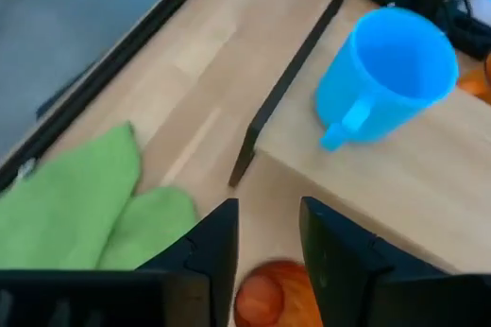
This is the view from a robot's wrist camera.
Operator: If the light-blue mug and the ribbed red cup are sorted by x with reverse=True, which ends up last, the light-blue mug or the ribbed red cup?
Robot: the ribbed red cup
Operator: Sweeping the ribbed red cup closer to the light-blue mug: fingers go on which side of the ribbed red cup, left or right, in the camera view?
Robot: left
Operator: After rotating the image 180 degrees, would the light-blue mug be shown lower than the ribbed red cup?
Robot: yes
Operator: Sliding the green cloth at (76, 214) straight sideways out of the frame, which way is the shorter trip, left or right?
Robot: left
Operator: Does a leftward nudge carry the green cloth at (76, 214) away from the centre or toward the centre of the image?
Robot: away from the centre
